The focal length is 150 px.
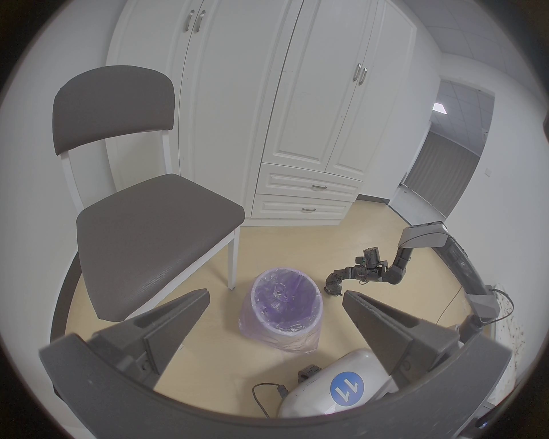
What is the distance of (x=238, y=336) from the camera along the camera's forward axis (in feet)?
1.559

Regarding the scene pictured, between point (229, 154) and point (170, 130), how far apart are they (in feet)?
0.958

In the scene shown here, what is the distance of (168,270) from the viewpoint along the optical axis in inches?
8.22

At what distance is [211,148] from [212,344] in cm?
81.9

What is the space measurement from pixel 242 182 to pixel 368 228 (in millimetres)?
1331

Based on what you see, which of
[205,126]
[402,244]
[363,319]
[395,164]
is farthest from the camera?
[395,164]

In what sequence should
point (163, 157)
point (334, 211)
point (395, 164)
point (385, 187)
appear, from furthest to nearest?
point (385, 187)
point (395, 164)
point (334, 211)
point (163, 157)

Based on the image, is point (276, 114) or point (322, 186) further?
point (322, 186)

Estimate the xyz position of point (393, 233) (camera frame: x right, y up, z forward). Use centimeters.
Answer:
(140.0, -15.5, 144.3)

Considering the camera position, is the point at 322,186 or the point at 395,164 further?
the point at 395,164

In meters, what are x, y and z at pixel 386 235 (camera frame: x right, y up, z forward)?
(1.222, -0.163, 1.372)

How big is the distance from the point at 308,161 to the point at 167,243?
2.527ft

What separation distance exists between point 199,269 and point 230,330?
326 mm

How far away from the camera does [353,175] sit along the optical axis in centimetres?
93.4

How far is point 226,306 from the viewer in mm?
563

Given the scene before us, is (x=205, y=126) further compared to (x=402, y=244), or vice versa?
(x=205, y=126)

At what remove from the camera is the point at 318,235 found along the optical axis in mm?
1097

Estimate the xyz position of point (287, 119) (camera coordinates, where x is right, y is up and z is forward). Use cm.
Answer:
(6.3, 47.6, 61.2)

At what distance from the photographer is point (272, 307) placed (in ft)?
1.568

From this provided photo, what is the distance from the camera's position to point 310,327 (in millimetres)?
359

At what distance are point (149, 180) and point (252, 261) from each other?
1.991 ft

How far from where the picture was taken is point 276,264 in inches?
31.92

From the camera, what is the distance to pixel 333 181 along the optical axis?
925 millimetres
